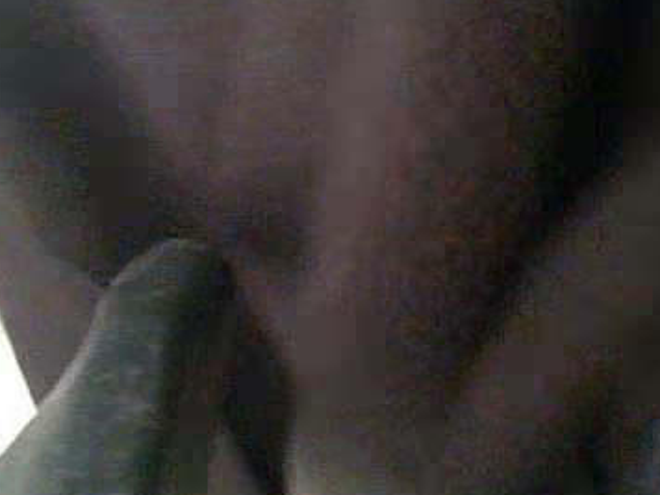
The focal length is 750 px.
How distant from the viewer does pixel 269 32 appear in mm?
77

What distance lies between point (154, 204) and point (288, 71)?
34mm

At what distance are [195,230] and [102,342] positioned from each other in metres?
0.032

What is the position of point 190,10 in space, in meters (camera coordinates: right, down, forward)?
(-0.016, -0.026, 0.083)

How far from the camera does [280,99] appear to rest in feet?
0.260

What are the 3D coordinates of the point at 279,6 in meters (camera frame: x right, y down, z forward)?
(-0.005, -0.024, 0.074)

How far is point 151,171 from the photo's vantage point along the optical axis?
99 mm

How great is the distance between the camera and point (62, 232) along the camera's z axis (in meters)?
0.107

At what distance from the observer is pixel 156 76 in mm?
91

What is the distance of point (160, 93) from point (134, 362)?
1.50 inches

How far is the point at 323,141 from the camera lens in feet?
0.246

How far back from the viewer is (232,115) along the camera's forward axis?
87mm

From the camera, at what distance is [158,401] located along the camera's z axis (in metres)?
0.065

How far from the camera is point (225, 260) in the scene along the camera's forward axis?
9.1 cm

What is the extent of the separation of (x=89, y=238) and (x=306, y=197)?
0.137 ft

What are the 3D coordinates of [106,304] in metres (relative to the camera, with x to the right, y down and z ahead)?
(-0.023, 0.006, 0.077)
